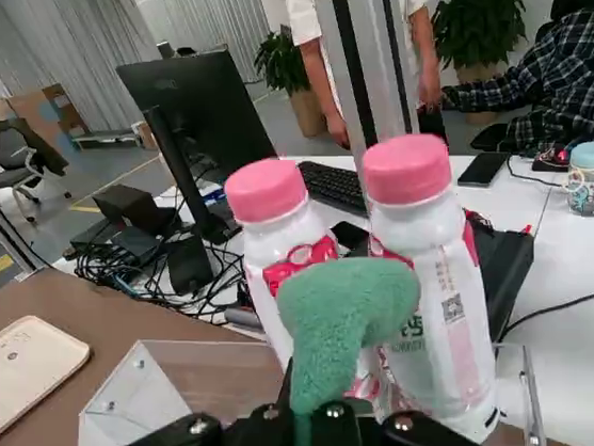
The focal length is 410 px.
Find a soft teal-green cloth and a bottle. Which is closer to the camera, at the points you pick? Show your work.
Soft teal-green cloth: pixel (343, 305), depth ≈ 14.3 cm
Bottle: pixel (287, 239), depth ≈ 21.0 cm
Comparison: 14.3 < 21.0
Closer: soft teal-green cloth
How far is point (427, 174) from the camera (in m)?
0.177
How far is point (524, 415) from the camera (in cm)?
26.2
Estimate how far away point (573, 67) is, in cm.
121.9
